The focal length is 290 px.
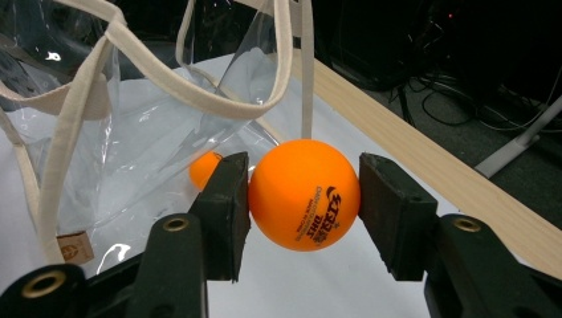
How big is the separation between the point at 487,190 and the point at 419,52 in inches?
60.86

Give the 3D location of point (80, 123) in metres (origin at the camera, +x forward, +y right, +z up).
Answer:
(0.156, -0.109, 0.019)

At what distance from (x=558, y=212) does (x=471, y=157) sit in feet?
1.191

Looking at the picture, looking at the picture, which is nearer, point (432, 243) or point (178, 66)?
point (432, 243)

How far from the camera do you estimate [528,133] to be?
130.0 cm

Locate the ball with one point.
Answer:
[304, 194]

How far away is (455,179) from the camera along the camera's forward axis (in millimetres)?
362

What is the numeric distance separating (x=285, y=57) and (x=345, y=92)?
0.336m

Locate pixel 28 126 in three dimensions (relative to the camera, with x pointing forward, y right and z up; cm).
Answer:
(33.5, -29.5, 3.7)

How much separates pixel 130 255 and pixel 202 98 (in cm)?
19.1

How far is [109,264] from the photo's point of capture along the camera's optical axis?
0.242 meters

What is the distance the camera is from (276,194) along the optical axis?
83 millimetres

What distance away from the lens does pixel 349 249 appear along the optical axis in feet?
0.877

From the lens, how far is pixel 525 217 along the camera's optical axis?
330mm

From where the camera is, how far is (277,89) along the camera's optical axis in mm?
151

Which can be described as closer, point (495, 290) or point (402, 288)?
point (495, 290)

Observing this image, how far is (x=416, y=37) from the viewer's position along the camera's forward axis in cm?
159.1

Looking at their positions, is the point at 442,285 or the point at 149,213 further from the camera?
the point at 149,213
